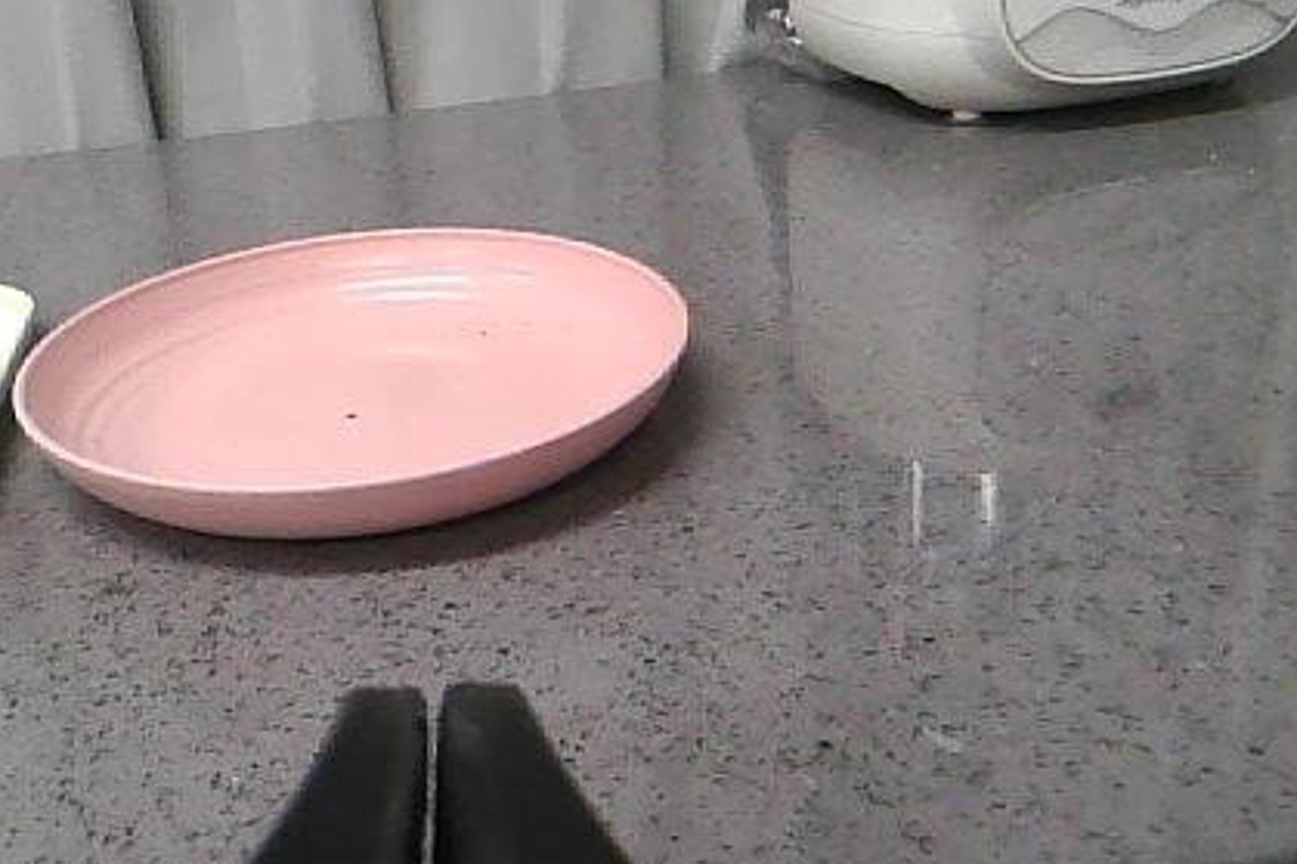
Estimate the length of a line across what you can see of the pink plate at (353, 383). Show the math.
Real size ~ 18.8 cm
Edges: (26, 427), (686, 340)
Size in the image = sqrt((686 - 26)**2 + (427 - 340)**2) = 666 px
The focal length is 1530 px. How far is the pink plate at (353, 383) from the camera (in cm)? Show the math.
Distance = focal length * real size / size in the image = 1530 * 18.8 / 666 = 43.2 cm
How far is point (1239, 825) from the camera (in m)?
0.28
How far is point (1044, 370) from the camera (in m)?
0.46
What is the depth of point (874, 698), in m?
0.32
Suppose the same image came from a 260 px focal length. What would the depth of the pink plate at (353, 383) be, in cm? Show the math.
Distance = focal length * real size / size in the image = 260 * 18.8 / 666 = 7.3 cm
